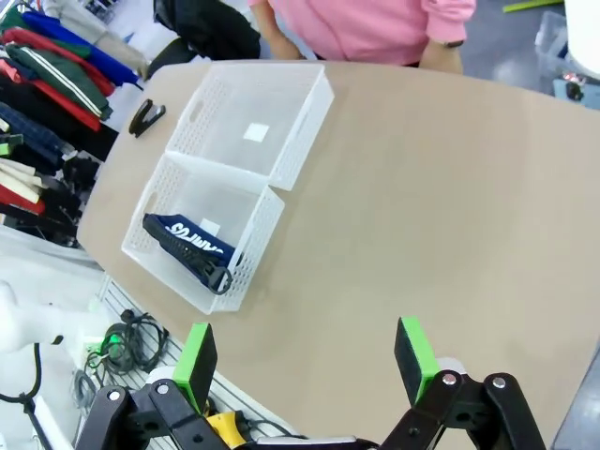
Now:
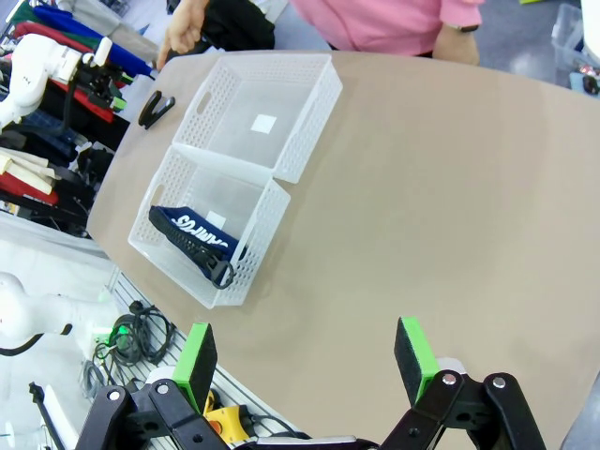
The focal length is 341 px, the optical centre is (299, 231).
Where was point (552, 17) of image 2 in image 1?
[536, 24]
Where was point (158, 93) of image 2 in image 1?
[149, 101]
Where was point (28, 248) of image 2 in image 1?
[15, 258]
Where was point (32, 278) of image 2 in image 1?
[19, 288]
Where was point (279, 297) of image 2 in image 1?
[276, 302]
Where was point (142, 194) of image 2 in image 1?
[136, 202]
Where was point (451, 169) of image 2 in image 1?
[441, 175]
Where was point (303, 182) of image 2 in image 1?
[296, 189]
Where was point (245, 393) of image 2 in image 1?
[240, 398]
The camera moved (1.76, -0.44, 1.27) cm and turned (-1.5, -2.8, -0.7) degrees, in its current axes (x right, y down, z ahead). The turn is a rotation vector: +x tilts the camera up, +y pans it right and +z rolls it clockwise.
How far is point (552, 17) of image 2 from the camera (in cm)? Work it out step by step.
In image 1: (536, 24)
Lens distortion: too large to triangulate
Depth ≈ 117.9 cm
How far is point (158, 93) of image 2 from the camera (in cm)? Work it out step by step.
In image 1: (149, 101)
Lens distortion: too large to triangulate
Depth ≈ 78.4 cm
